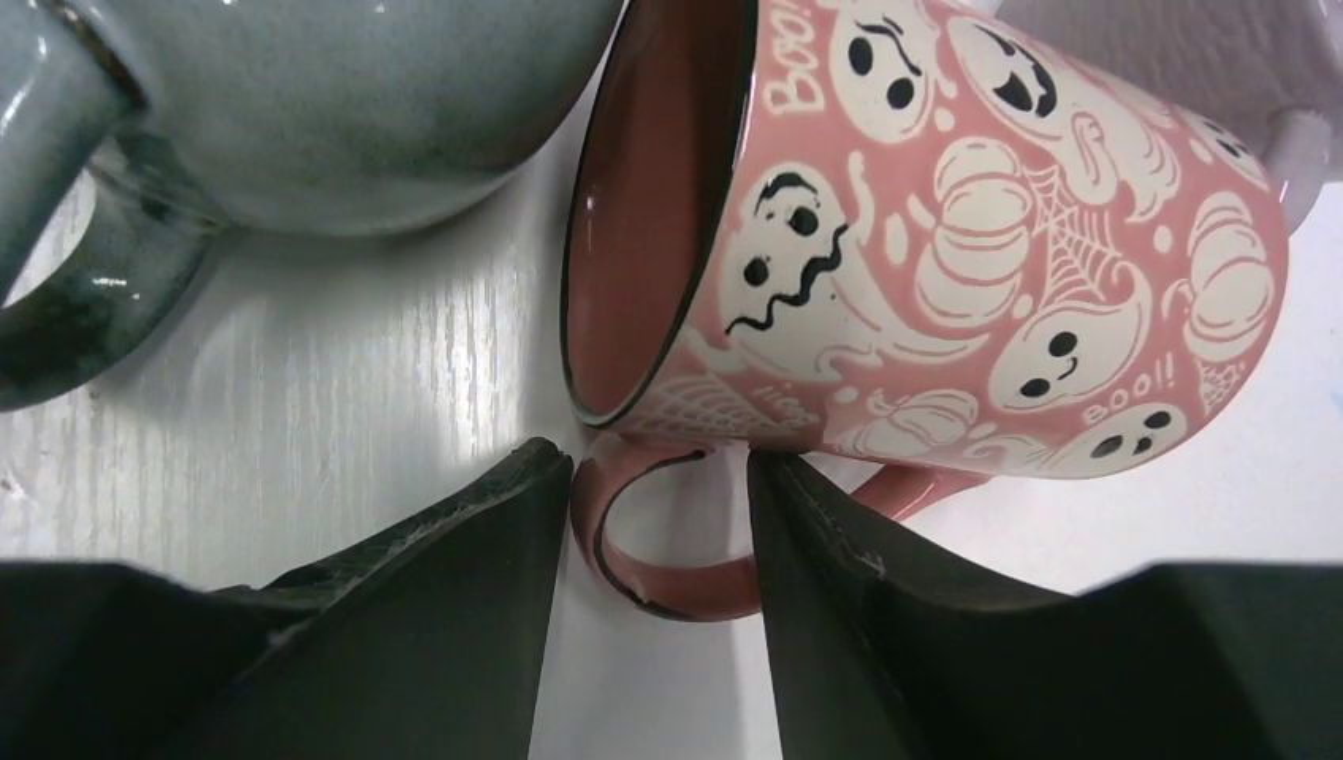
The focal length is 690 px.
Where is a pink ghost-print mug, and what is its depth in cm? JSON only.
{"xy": [925, 257], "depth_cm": 9.0}
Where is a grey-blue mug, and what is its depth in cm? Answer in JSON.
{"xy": [300, 117], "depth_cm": 7.3}
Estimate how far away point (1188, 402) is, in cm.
12.1
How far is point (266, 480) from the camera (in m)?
0.129
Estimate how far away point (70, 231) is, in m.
0.121
